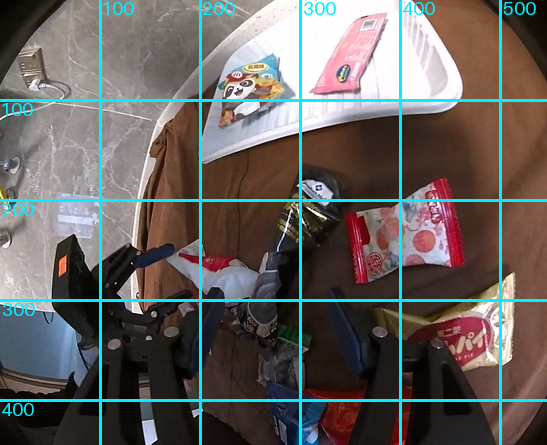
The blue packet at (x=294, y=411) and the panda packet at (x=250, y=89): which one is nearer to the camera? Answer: The blue packet
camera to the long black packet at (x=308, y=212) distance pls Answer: 4.8 inches
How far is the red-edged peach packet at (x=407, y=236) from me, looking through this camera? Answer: 3.5 inches
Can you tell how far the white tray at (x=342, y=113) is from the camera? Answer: 5.2 inches
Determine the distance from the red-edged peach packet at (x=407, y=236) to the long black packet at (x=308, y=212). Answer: 2.3 inches
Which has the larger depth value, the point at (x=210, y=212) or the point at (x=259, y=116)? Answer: The point at (x=210, y=212)
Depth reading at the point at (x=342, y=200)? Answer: 5.2 inches
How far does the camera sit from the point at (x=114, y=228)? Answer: 18.2 inches
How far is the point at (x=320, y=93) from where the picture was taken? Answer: 5.8 inches
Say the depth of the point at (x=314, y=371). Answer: 5.3 inches
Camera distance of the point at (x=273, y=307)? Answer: 5.1 inches
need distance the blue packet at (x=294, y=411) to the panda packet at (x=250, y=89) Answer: 11.2 inches
